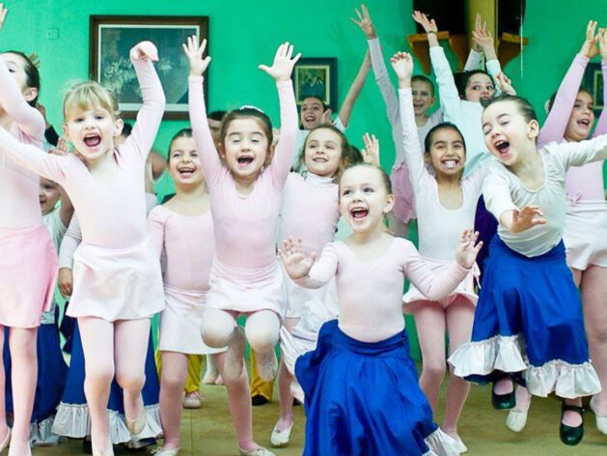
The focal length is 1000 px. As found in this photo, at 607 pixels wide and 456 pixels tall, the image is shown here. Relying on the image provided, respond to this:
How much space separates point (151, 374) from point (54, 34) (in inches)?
103

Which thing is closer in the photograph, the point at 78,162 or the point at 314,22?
the point at 78,162

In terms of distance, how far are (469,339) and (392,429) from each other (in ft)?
2.49

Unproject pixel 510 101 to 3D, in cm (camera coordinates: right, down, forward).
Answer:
(69, -42, 331)

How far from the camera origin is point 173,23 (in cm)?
566

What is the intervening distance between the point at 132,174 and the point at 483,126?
3.87 ft

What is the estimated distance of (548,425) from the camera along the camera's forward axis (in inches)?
165

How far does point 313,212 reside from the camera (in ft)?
12.6

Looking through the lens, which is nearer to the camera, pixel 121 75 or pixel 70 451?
pixel 70 451

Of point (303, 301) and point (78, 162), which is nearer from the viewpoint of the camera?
point (78, 162)

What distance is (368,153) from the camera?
12.3ft

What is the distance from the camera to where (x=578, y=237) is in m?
3.94

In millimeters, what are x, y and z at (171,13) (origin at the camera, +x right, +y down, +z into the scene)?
(-755, -1226, 5687)

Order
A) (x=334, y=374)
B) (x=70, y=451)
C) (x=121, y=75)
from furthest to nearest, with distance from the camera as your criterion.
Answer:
1. (x=121, y=75)
2. (x=70, y=451)
3. (x=334, y=374)

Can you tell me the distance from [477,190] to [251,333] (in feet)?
3.53

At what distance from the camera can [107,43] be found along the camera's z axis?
5.63 metres

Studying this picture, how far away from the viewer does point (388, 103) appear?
4883 mm

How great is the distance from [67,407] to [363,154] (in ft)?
4.76

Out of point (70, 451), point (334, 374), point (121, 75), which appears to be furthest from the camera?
point (121, 75)

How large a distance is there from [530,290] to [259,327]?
2.93ft

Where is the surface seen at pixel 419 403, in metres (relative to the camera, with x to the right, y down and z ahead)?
(0.35, 0.54, 3.06)

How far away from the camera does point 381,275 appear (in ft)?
10.5

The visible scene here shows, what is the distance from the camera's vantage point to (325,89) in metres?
5.77
